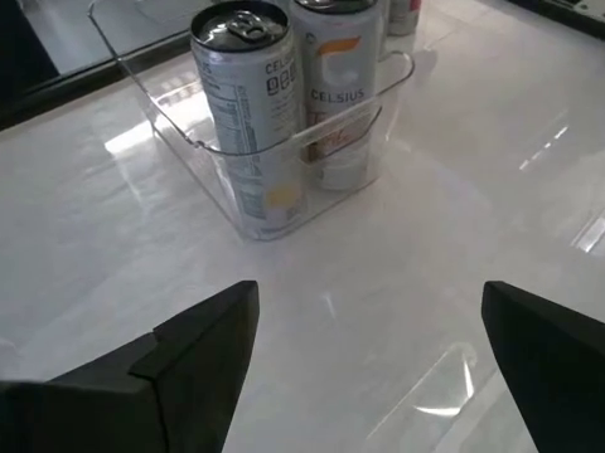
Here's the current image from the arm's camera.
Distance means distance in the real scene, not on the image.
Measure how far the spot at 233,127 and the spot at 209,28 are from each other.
2.1 inches
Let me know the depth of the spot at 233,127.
9.7 inches
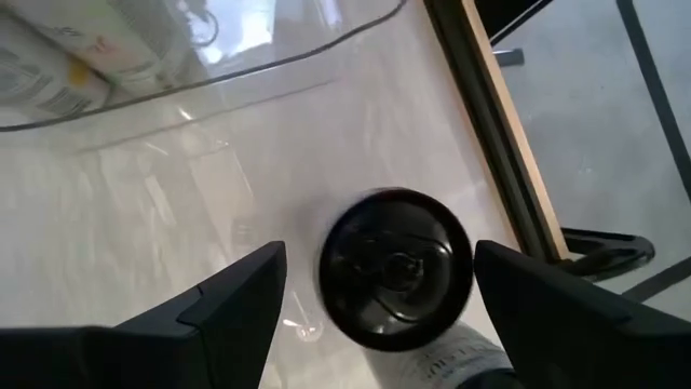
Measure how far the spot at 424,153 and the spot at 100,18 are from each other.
8.9 inches
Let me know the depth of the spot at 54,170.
9.4 inches
